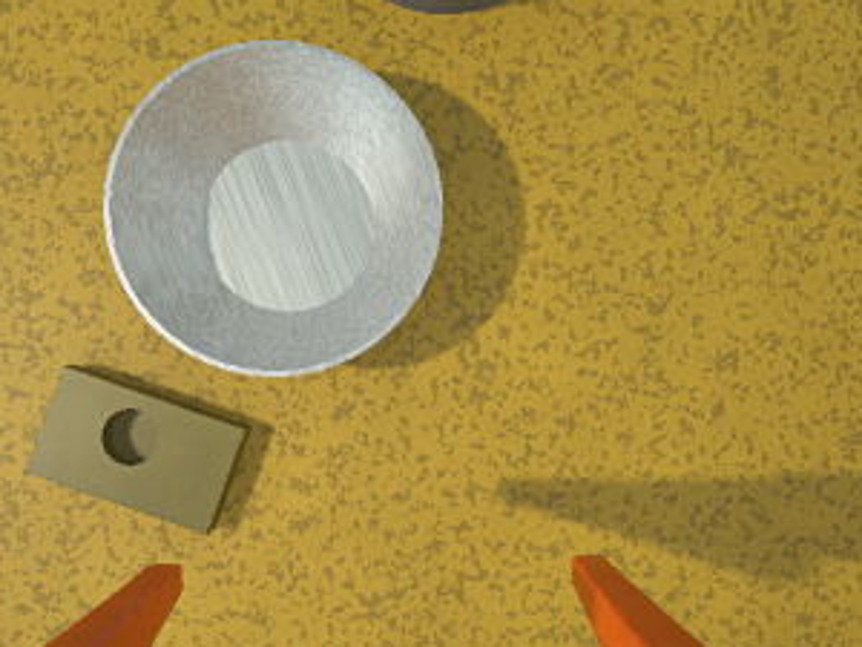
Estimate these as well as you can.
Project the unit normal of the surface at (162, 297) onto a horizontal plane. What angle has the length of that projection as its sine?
52°.

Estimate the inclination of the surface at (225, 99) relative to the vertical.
42°.

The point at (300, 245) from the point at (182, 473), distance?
3 inches.

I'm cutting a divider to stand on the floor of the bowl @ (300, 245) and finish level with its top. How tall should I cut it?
1 inch.

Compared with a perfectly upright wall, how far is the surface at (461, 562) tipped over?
90°.

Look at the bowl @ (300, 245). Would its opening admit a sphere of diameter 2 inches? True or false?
True.

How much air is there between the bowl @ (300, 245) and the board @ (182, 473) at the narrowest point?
1 inch.

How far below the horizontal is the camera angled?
85°.

